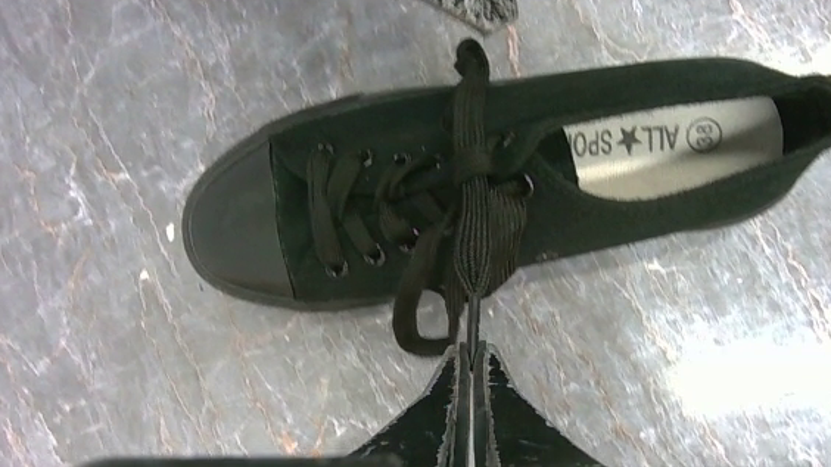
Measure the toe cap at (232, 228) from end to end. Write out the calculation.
Physical span ≈ 5.6 cm
Opposite edges: (221, 160), (243, 296)
Apparent span = √((243 - 221)² + (296 - 160)²) = 138 px
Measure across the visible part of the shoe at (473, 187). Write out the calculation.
Physical span ≈ 22.0 cm
Opposite edges: (226, 292), (762, 66)
Apparent span = √((762 - 226)² + (292 - 66)²) = 582 px
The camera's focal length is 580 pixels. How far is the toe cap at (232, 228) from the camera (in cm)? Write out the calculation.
Distance = focal length · physical span / apparent span = 580 · 5.6 / 138 = 23.5 cm
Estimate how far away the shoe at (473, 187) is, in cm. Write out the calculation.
Distance = focal length · physical span / apparent span = 580 · 22.0 / 582 = 21.9 cm
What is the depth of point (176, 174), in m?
0.286
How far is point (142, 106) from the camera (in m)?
0.288
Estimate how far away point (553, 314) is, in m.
0.256
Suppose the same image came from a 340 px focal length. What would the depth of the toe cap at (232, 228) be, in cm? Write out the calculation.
Distance = focal length · physical span / apparent span = 340 · 5.6 / 138 = 13.8 cm
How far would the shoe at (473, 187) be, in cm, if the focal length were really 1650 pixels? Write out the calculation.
Distance = focal length · physical span / apparent span = 1650 · 22.0 / 582 = 62.4 cm
